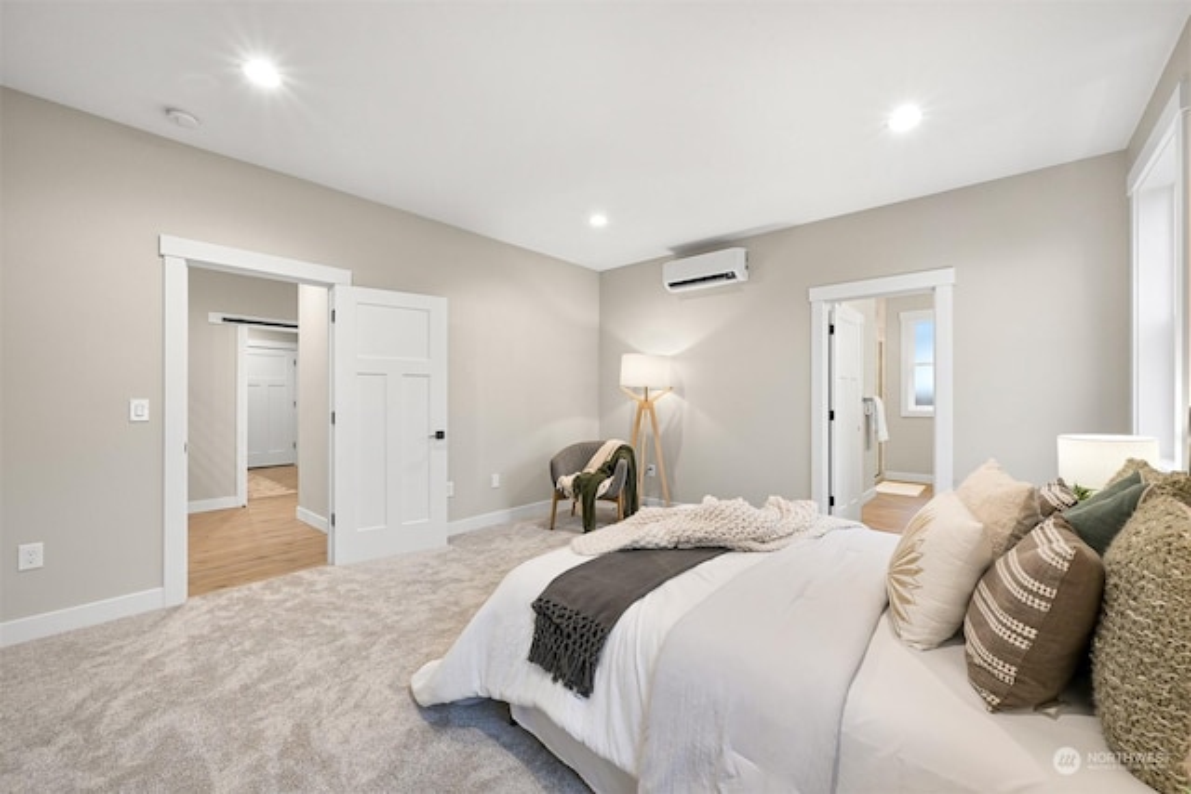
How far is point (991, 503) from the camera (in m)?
1.367
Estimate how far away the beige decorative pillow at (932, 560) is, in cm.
124.6
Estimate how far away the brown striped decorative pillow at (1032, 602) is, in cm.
97.9
